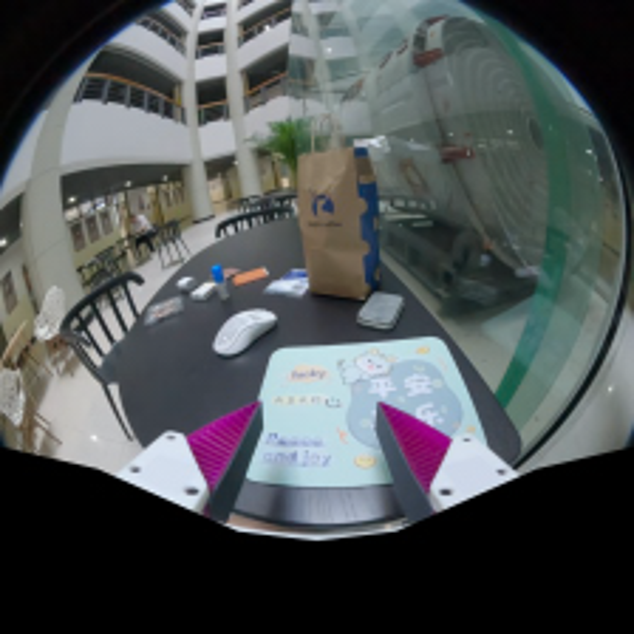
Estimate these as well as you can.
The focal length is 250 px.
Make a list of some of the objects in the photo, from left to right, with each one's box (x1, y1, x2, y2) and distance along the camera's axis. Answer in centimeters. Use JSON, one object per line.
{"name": "clear plastic packet", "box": [144, 297, 184, 325], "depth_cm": 56.5}
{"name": "small white case", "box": [175, 277, 195, 292], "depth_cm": 65.5}
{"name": "small white case", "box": [190, 283, 215, 300], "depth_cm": 60.0}
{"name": "white computer mouse", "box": [212, 309, 277, 357], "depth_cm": 39.2}
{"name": "blue capped bottle", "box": [212, 263, 229, 300], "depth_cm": 54.5}
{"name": "orange object", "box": [232, 266, 269, 286], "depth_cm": 67.3}
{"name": "light blue mouse pad", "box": [246, 337, 487, 487], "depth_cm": 28.0}
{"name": "clear plastic packet", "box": [263, 277, 309, 297], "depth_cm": 55.8}
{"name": "brown paper bag", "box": [297, 139, 379, 300], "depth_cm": 38.9}

